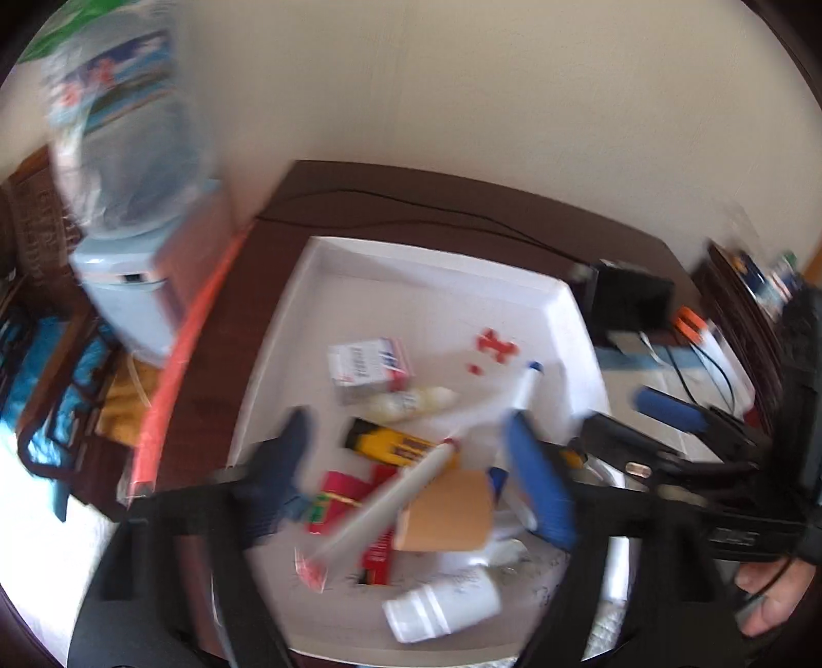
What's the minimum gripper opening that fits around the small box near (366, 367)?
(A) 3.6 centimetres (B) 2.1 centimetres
(A)
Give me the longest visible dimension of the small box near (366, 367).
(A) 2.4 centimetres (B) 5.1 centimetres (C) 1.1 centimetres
(B)
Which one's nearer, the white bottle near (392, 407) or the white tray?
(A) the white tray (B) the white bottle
(B)
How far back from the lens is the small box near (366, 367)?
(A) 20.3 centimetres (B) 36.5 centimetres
(A)
